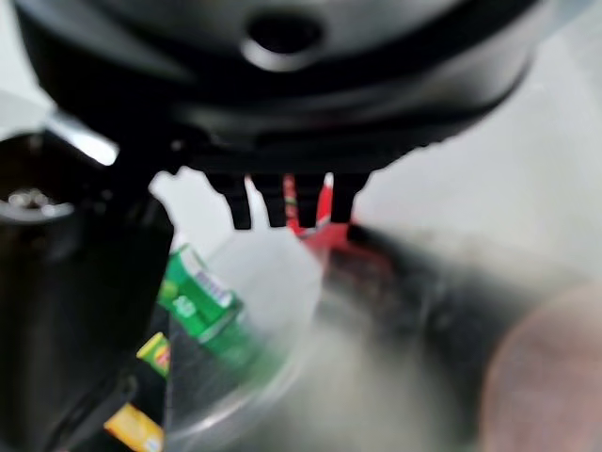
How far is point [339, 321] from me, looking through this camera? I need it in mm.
Around 90 millimeters

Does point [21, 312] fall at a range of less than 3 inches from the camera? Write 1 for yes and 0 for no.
1

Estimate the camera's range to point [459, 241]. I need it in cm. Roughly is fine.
Around 9 centimeters

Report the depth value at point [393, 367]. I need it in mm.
Around 82 millimeters

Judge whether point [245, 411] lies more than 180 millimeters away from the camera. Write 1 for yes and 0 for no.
0

